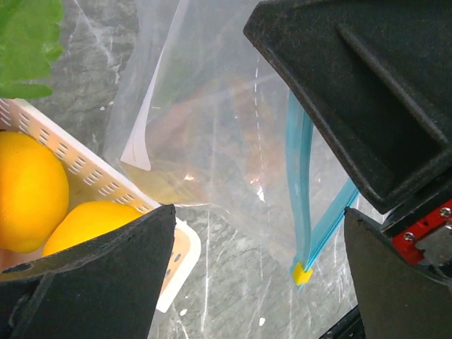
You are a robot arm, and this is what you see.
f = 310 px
Q1. Are my fingertips within 7 cm of the white slotted basket near (x=98, y=184)? Yes or no?
A1. no

